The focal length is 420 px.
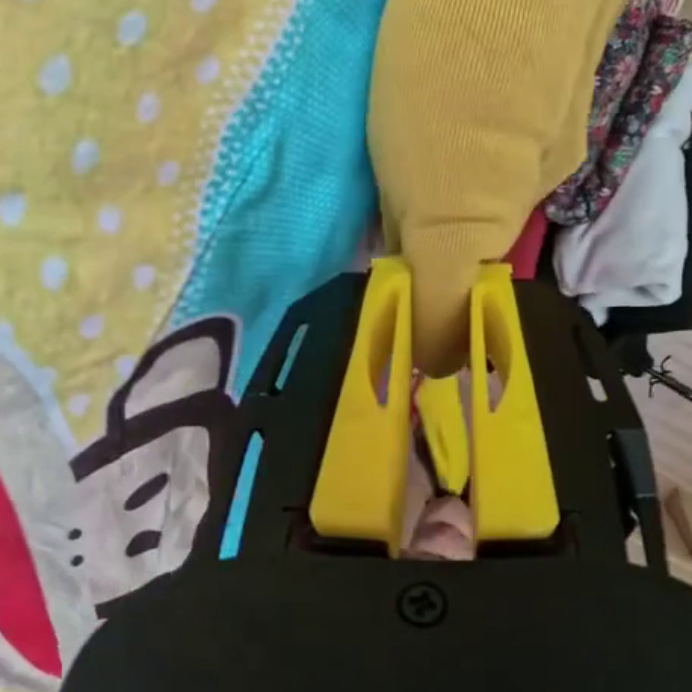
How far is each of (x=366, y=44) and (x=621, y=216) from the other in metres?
0.645

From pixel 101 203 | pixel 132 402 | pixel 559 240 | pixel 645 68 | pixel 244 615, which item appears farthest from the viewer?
pixel 559 240

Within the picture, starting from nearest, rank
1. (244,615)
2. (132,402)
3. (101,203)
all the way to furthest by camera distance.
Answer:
(244,615), (101,203), (132,402)

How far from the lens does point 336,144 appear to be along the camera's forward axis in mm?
217

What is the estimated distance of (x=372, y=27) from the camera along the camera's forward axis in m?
0.174

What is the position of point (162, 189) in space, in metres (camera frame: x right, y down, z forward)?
(-0.075, -0.058, 0.156)

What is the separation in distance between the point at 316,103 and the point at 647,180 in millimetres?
666

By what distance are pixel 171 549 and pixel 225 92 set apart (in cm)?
31.4

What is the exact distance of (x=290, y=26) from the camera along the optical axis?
145mm

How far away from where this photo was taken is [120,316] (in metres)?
0.176

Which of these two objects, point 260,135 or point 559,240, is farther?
point 559,240

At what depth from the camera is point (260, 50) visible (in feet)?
0.473

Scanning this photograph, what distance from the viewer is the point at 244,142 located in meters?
0.172

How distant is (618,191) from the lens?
1.987 ft

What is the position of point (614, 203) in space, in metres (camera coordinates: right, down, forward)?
(0.469, -0.244, 0.618)

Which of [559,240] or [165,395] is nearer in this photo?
[165,395]

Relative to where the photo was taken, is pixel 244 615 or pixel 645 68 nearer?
pixel 244 615

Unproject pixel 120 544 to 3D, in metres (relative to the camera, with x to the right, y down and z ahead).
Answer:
(-0.154, 0.133, 0.256)

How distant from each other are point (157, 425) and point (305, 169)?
16.3 cm

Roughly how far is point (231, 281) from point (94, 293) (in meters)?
0.078

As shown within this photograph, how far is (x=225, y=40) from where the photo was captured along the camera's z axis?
0.427ft

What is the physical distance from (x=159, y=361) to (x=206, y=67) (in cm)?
14.1

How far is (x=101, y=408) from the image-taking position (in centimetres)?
19.5
